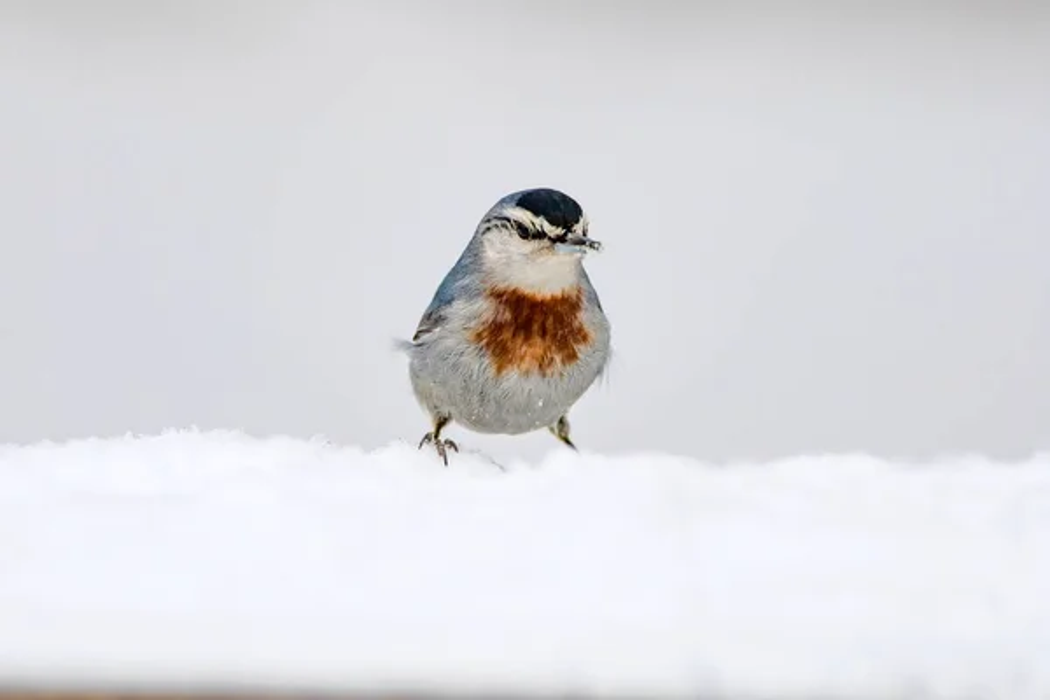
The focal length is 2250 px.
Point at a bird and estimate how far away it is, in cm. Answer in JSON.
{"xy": [513, 324], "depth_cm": 69.7}
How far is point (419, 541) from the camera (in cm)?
44.4
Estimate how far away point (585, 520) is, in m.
0.452
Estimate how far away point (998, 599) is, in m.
0.430
